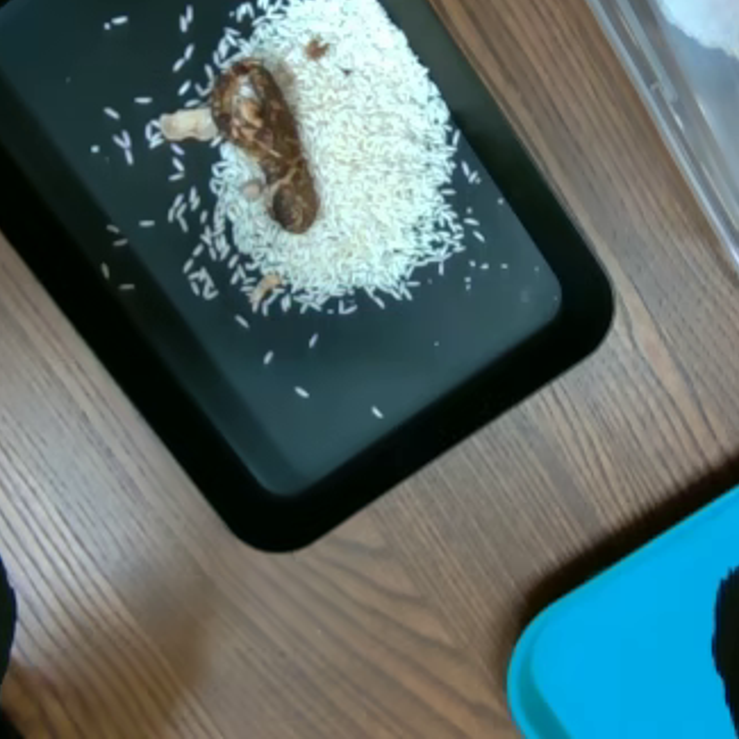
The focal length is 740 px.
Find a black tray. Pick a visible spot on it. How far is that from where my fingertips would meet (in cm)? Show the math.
Where the fingertips would meet: pixel (362, 594), depth ≈ 9.5 cm
Black tray: pixel (5, 64), depth ≈ 31.3 cm
Forward = object depth − fingertip depth = 31.3 − 9.5 = 21.8 cm
Right of the fingertips ≈ -15.4 cm
Down from the fingertips ≈ -14.8 cm
Straight-line distance = √(forward² + right² + down²) = √(21.8² + (-15.4)² + (-14.8)²) = 30.5 cm
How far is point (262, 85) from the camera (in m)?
0.311
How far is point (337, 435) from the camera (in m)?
0.343
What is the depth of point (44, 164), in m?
0.319
